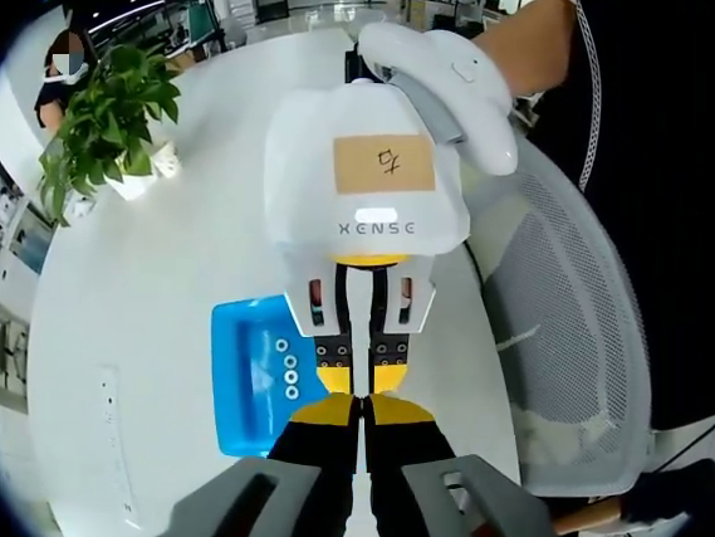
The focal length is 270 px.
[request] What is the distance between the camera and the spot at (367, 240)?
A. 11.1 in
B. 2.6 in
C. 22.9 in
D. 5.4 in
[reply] B
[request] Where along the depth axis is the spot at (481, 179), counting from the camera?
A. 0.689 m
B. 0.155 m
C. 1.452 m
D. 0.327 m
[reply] D
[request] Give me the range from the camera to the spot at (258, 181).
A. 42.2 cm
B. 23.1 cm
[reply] A
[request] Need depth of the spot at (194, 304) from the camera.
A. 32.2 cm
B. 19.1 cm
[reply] A
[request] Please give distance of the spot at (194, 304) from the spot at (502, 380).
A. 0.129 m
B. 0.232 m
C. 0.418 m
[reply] C
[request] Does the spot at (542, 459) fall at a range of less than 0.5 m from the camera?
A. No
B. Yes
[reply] B
